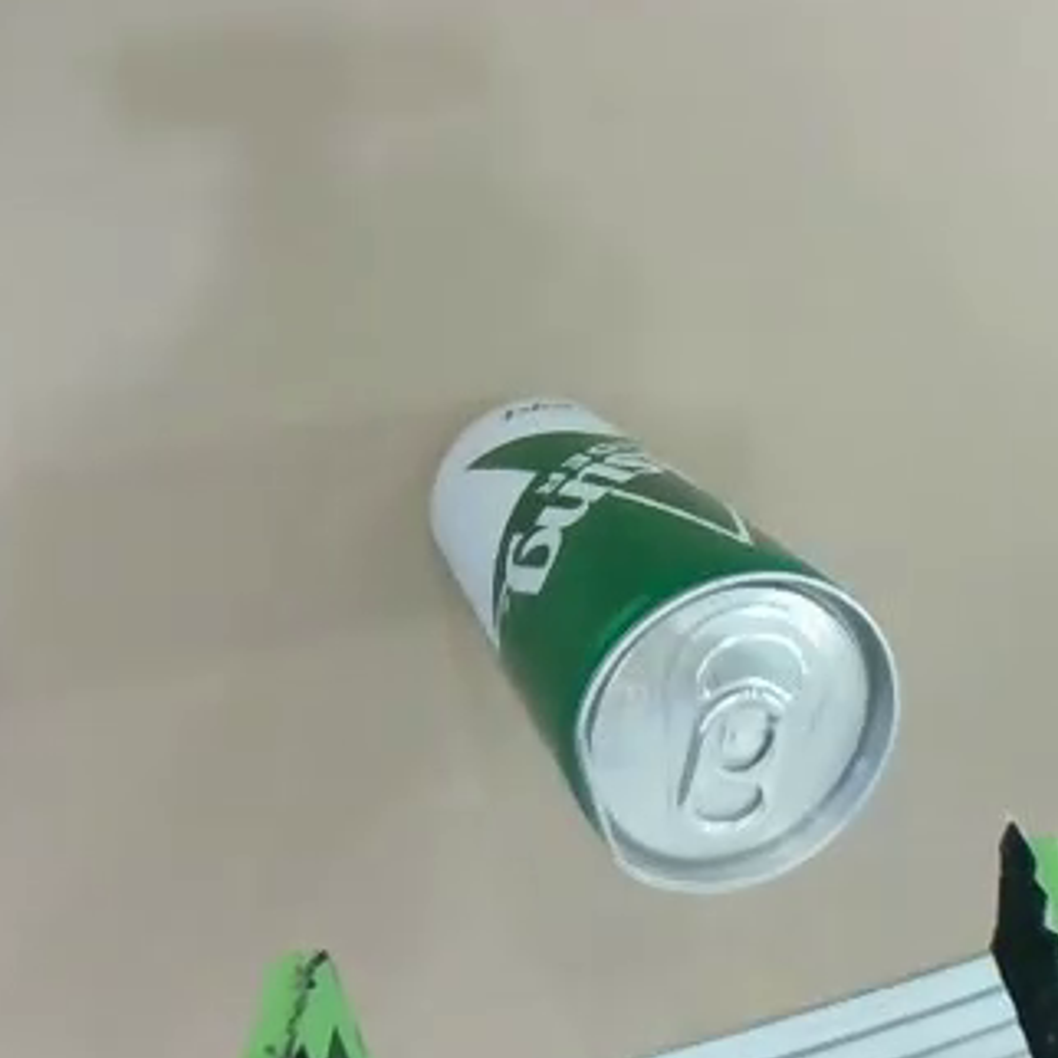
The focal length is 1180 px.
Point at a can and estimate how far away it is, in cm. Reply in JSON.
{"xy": [658, 645], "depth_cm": 15.9}
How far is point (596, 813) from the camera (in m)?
0.166
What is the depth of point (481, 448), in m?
0.253
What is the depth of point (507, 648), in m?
0.199
